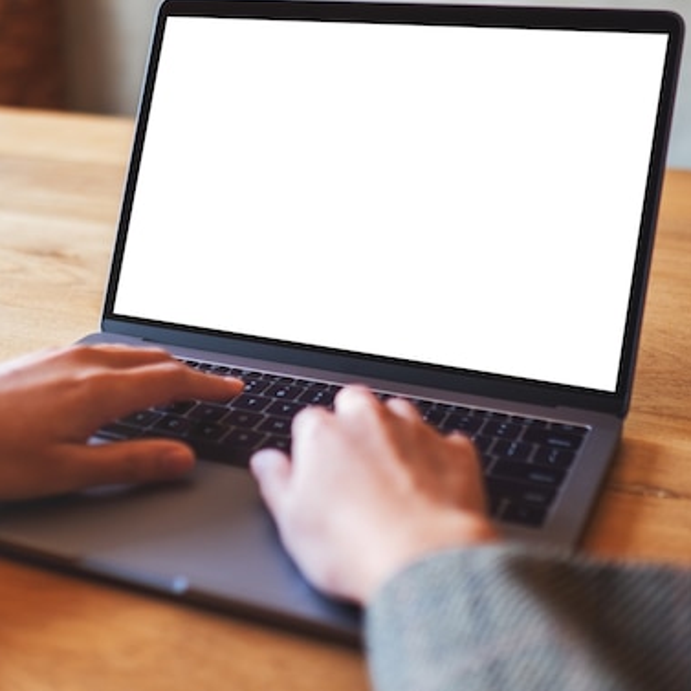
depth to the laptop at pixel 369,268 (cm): 90
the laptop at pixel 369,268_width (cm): 32
